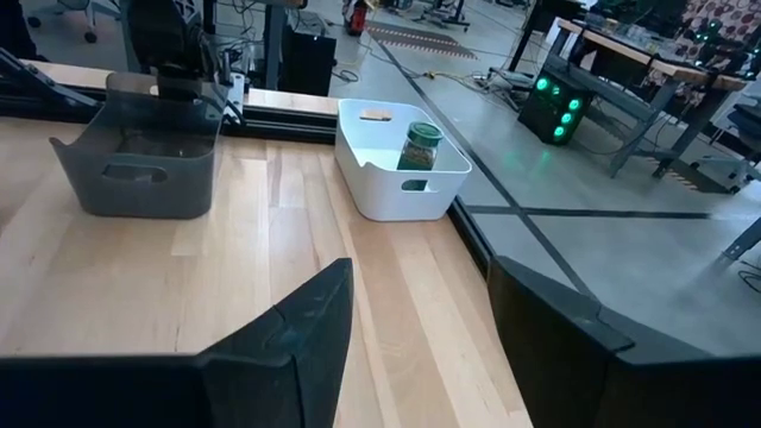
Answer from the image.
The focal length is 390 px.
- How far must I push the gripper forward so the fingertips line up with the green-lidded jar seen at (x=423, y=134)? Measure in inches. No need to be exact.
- 15 in.
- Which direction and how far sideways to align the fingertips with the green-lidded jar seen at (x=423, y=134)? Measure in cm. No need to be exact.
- Right: 4 cm.
